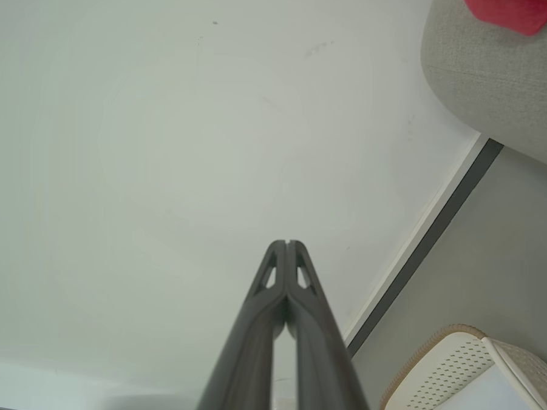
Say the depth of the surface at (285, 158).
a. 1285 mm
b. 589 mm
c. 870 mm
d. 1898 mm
b
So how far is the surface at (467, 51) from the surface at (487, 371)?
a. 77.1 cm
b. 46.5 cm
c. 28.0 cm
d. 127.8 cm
b
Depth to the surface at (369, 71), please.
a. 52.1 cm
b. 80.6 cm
a
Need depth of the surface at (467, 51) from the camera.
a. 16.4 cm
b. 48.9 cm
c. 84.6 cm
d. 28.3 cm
d
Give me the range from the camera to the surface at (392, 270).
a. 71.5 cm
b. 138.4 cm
a
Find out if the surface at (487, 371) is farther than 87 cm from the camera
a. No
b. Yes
a
